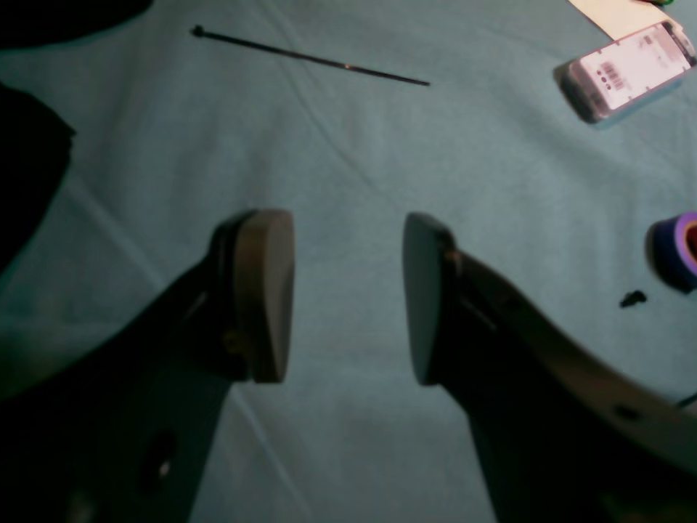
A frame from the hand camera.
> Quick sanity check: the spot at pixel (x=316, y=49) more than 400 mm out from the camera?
Nope
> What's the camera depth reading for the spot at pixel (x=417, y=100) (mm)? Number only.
262
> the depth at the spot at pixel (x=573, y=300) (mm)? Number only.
261
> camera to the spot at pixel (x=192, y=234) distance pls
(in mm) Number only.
203
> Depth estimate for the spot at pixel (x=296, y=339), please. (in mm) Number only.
206
